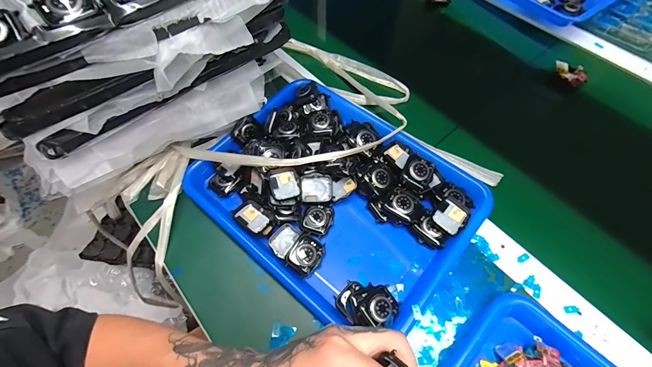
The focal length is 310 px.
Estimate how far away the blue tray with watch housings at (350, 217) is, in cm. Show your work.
Endpoints: (196, 160), (413, 319)
True span ≈ 34.4 cm
Span in pixels = sqrt((413 - 196)^2 + (319 - 160)^2) = 269 px
Depth = focal length * true span / span in pixels = 310 * 34.4 / 269 = 39.6 cm
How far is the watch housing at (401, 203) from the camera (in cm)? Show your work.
Endpoints: (391, 190), (413, 223)
True span ≈ 4.9 cm
Span in pixels = sqrt((413 - 391)^2 + (223 - 190)^2) = 40 px
Depth = focal length * true span / span in pixels = 310 * 4.9 / 40 = 38.0 cm
